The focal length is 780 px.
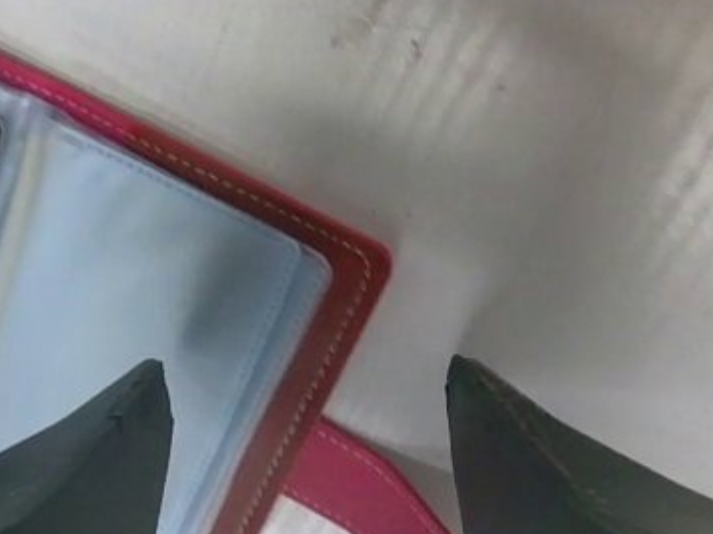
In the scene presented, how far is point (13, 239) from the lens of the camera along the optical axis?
6.18 inches

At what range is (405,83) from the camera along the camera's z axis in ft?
0.46

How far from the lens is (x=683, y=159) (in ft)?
0.44

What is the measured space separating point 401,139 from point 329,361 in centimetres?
4.5

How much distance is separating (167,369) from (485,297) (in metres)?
0.07

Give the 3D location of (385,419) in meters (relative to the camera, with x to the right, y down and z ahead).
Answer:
(0.006, 0.031, 0.160)

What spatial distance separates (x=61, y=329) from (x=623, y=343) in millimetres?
112

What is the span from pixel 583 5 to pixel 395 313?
64 mm

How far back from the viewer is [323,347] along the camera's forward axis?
152 millimetres

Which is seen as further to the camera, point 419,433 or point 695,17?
point 419,433

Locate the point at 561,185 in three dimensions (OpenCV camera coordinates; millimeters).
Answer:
(36, -14, 140)

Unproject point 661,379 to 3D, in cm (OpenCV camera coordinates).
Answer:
(5.6, 2.1, 14.5)

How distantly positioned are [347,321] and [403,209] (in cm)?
2.4

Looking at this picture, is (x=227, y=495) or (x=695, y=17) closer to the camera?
(x=695, y=17)

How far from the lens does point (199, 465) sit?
0.16 metres

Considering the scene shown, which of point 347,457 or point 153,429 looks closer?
point 153,429

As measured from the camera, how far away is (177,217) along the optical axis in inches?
5.83

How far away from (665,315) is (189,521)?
107 millimetres

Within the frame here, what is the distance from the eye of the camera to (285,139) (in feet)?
0.49

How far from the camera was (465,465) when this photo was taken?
0.13 meters

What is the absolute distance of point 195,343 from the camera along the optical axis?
15.5 centimetres
